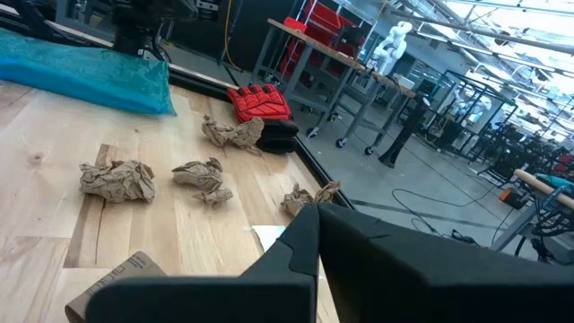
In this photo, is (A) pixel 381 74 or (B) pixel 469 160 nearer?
(A) pixel 381 74

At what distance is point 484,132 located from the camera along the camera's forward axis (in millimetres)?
4926

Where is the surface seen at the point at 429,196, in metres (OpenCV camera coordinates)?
(1.815, 0.414, 3.714)

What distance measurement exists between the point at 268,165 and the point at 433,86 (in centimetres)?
518.1

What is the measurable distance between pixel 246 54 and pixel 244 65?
142 millimetres

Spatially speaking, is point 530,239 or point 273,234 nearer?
point 273,234

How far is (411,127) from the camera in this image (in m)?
4.052

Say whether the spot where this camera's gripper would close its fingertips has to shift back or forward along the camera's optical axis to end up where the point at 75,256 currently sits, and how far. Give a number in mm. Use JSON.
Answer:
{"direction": "forward", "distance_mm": 128}

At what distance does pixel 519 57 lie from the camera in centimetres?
462.3

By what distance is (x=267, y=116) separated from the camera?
621 millimetres

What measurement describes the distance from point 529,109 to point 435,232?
3374mm

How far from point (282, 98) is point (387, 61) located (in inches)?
131.09

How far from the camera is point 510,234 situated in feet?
7.496

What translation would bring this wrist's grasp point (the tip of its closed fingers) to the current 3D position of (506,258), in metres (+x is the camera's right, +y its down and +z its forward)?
(0.029, -0.001, -0.057)

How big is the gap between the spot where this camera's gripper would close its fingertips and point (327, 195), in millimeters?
328

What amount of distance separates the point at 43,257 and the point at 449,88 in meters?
5.646

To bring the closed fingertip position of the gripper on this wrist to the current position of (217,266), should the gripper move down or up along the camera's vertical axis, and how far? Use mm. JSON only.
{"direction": "down", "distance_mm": 85}

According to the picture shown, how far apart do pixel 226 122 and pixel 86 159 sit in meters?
0.315

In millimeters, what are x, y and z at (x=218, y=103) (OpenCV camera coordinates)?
(-169, -146, 705)

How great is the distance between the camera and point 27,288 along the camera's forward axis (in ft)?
0.669

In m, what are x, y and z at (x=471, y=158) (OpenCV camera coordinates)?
(3.184, -0.094, 5.002)

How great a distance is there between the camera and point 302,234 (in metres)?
0.078

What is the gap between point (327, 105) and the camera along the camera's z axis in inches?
146.77

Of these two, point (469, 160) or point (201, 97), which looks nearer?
point (201, 97)

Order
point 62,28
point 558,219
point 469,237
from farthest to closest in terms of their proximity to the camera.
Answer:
point 469,237
point 558,219
point 62,28

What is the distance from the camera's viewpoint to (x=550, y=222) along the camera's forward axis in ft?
6.525

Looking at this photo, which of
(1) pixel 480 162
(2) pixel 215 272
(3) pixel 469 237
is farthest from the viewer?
(1) pixel 480 162
